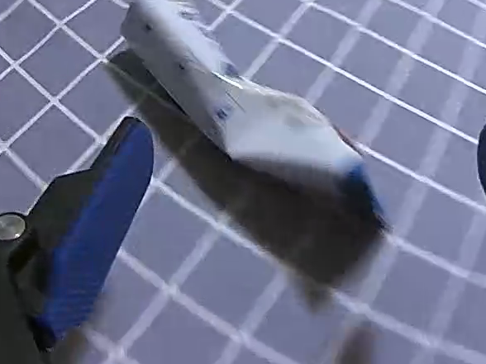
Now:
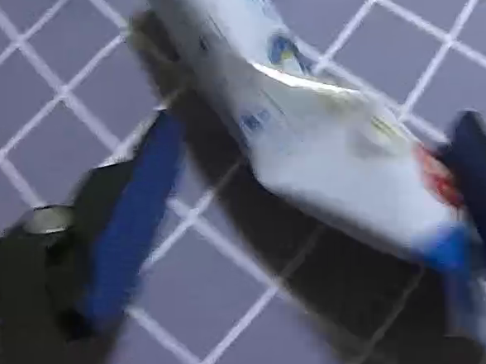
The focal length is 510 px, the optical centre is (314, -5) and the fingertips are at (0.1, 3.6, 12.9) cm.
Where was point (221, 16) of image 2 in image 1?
[193, 48]
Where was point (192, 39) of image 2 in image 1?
[169, 62]
